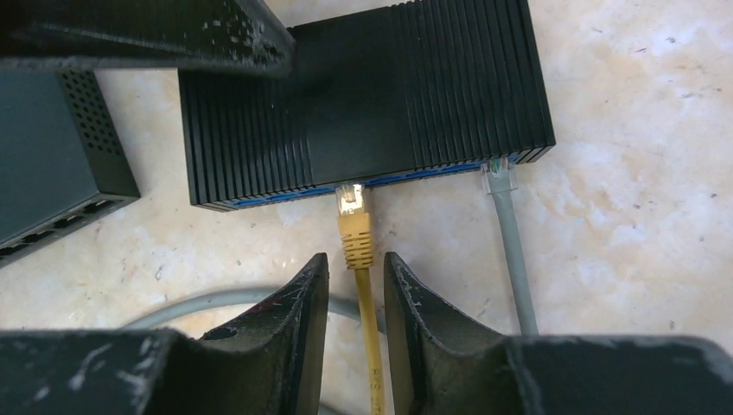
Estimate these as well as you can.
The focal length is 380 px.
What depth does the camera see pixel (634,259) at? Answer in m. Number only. 0.149
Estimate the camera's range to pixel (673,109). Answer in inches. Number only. 6.0
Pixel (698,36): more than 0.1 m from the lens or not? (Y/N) Y
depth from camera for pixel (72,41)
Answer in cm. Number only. 9.7
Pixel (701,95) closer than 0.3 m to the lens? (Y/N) Y
